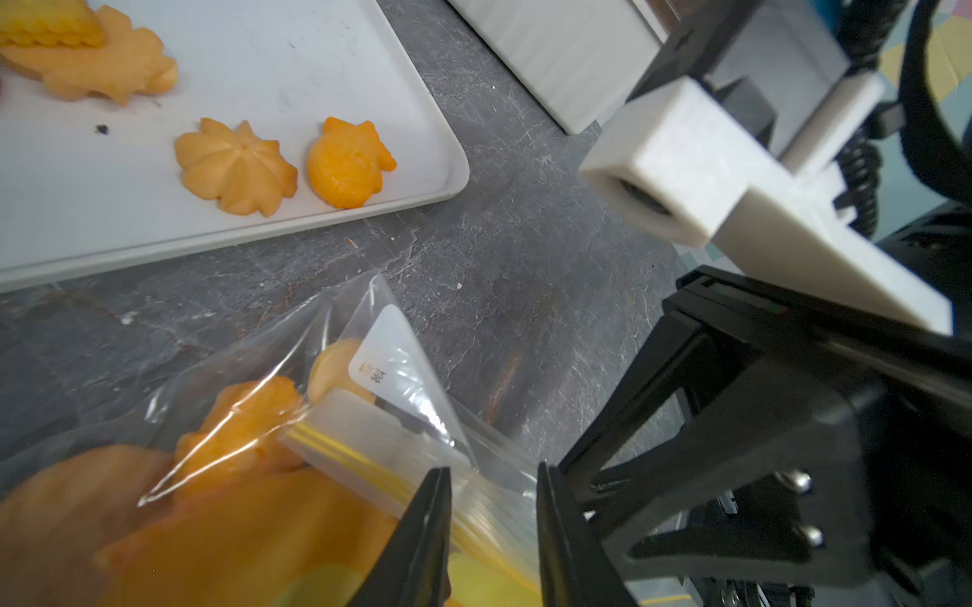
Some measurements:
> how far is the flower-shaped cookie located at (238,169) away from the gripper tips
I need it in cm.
roughly 15.0 cm
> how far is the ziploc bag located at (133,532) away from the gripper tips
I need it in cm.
roughly 9.4 cm
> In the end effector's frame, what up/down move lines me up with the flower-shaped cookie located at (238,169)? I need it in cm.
up: 6.8 cm
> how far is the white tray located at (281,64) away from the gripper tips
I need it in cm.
roughly 22.5 cm
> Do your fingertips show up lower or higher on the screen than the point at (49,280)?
lower
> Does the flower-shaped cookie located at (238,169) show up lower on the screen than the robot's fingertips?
no
